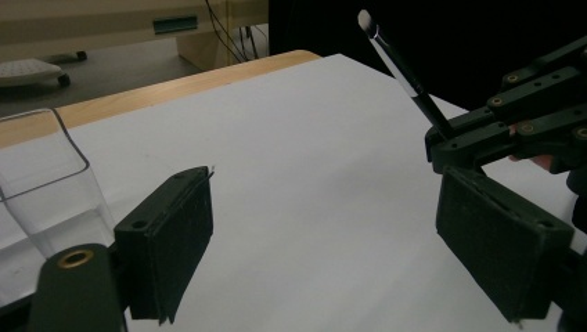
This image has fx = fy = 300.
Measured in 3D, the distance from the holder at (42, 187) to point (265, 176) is 7.4in.
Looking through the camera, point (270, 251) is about 9.9in away.
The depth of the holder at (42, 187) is 6.7in.
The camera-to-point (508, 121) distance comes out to 6.9in.
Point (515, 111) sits 6.8in from the camera.
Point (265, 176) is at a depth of 12.6in.
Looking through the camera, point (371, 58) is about 55.5in away.
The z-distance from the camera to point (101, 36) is 47.9in.
